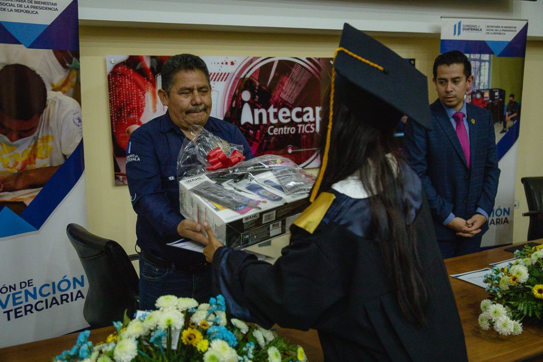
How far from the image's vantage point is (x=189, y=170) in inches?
68.9

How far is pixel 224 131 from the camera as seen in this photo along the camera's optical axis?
84.1 inches

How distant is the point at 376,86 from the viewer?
1.04m

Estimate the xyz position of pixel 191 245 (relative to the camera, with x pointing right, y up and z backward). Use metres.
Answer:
(-0.27, -0.22, -1.58)

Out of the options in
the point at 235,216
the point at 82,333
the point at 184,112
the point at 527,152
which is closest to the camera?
the point at 82,333

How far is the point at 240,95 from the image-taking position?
354cm

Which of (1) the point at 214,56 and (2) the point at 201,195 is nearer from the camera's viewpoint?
(2) the point at 201,195

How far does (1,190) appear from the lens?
2.60m

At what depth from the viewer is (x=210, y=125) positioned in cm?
211

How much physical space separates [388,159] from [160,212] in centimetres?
97

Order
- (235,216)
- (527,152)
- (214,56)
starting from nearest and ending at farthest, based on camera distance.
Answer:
1. (235,216)
2. (214,56)
3. (527,152)

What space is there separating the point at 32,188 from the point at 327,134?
2.15 meters

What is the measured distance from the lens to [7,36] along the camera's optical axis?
2.47 meters

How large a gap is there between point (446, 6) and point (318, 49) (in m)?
1.26

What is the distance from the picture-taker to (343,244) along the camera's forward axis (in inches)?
43.2

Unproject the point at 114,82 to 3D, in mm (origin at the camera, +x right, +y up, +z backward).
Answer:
(-1054, 664, -3145)

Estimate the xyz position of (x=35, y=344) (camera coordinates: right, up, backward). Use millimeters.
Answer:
(-766, -530, -1516)

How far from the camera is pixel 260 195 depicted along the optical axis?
151cm

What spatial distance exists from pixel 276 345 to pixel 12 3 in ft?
7.59

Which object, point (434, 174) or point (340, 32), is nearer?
point (434, 174)

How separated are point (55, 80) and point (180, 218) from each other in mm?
1466

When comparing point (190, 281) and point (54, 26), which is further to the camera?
point (54, 26)

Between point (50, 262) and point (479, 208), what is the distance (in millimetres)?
2655
